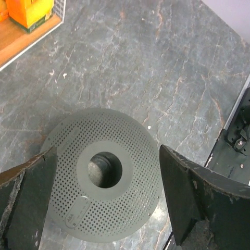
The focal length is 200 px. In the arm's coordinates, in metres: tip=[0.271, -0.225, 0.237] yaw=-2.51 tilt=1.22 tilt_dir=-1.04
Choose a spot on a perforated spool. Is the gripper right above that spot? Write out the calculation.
Perforated spool: pixel (112, 208)
Going straight down, the gripper lands at: (79, 174)
Offset right in the image ≈ 0.050 m
Offset up in the image ≈ -0.047 m
Image right, in the arm's axes = (cos(yaw), sin(yaw)) = (cos(-2.51), sin(-2.51)) = (-0.807, -0.590)
Image up, in the arm's axes = (-sin(yaw), cos(yaw)) = (0.590, -0.807)
Move = offset right × image right + offset up × image up = 0.050 × (-0.807, -0.590) + (-0.047) × (0.590, -0.807) = (-0.068, 0.008) m
Goal = tip + move = (0.271, -0.225) + (-0.068, 0.008) = (0.203, -0.217) m
Length of the move = √((-0.068)² + 0.008²) = 0.068 m
Lined up (within 0.02 m)? 0.068 ≥ 0.02, so no
